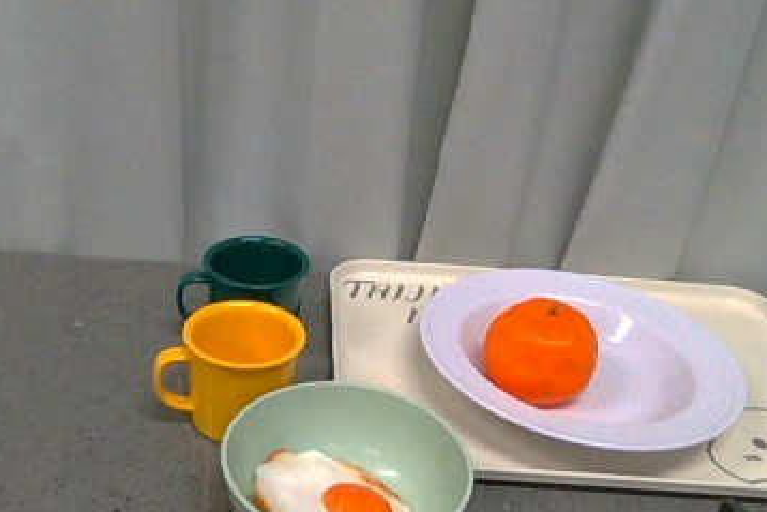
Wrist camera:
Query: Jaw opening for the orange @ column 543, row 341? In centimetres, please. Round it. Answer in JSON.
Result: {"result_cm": 7}
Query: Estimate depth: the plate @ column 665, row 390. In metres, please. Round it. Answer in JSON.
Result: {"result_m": 0.62}
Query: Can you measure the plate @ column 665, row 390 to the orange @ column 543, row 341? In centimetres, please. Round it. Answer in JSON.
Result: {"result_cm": 12}
